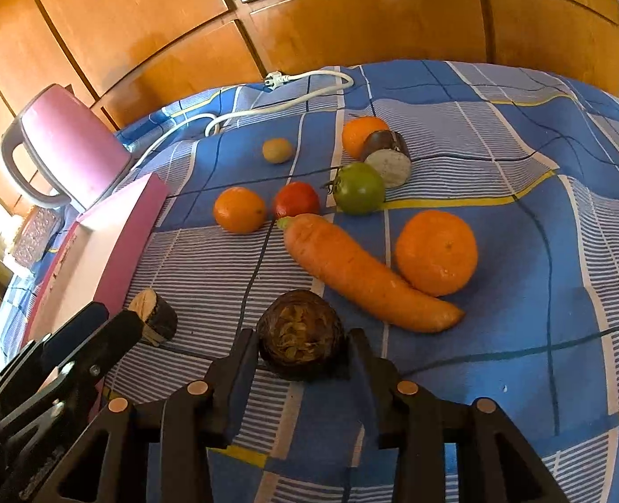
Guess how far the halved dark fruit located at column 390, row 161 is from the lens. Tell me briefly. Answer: 162 millimeters.
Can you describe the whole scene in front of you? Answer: Several fruits and vegetables, including a carrot and some citrus fruit, are spread over a patterned cloth. A kettle and an open box stand on the left, with a pale power cable lying behind the produce. Wooden panels fill the background, and my black gripper is visible at the bottom.
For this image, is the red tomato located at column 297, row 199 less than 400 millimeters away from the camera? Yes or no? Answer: yes
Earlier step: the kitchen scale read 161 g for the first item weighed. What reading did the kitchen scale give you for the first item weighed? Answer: 161 g
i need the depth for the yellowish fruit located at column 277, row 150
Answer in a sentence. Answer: It's about 233 millimeters away.
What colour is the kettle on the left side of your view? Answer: Pink
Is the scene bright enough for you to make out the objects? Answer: Yes, the scene is well lit and the main objects are easy to make out.
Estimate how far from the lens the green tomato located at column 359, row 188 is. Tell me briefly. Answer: Close to 158 millimeters.
